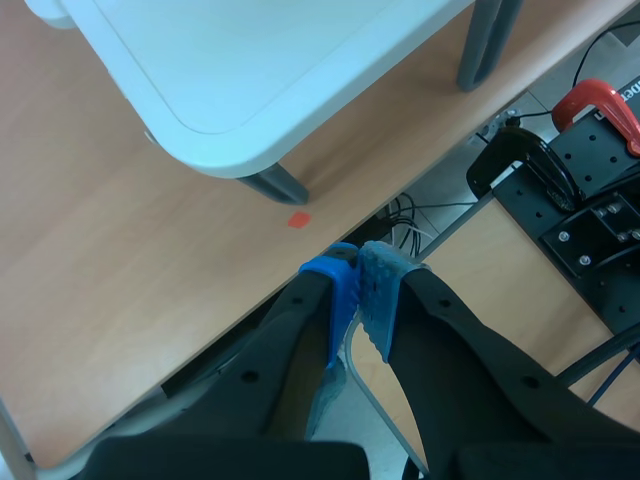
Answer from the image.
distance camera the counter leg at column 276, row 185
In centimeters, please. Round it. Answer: 37
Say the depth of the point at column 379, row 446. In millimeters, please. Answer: 1027
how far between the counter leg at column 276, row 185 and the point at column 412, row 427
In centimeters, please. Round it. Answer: 29
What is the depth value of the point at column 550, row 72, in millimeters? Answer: 440
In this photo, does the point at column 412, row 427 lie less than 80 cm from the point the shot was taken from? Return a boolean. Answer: True
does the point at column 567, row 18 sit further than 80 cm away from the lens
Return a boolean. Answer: False
